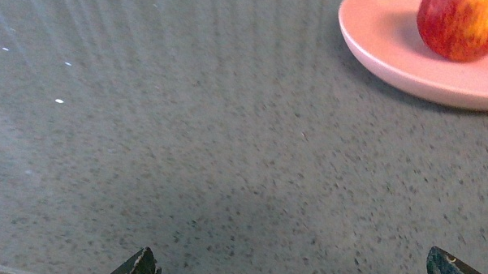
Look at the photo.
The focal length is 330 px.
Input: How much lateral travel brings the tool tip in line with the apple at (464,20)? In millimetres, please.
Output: 132 to the right
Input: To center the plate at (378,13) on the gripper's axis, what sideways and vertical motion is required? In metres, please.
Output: 0.107 to the right and 0.057 up
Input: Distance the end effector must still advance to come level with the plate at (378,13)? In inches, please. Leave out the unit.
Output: 10.5
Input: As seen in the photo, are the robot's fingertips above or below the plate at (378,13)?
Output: Below.
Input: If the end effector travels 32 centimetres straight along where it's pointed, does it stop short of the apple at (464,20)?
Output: No.
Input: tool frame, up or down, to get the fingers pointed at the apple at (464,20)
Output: up
